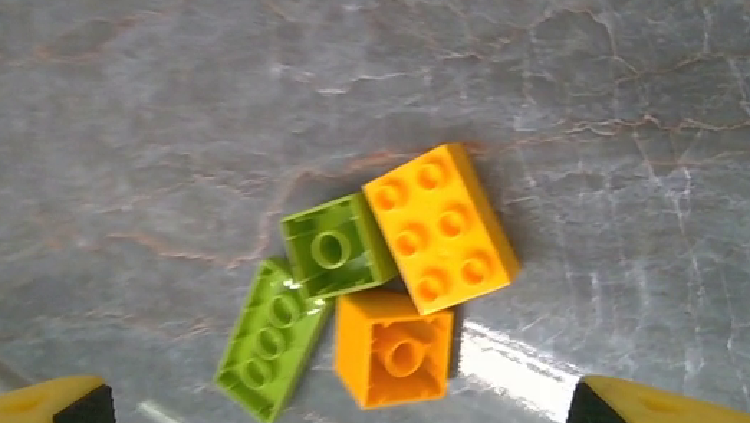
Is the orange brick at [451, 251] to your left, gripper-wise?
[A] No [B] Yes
A
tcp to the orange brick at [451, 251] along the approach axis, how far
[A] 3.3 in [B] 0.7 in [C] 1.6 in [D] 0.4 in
A
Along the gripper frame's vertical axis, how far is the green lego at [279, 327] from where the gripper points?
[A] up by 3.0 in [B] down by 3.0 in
B
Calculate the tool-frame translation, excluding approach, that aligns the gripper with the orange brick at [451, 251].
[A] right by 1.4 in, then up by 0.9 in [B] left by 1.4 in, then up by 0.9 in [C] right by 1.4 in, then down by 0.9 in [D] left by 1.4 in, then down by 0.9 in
C
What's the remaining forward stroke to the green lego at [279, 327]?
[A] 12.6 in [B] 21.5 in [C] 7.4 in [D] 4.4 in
D
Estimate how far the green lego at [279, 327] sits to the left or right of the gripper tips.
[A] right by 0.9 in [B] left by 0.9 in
B
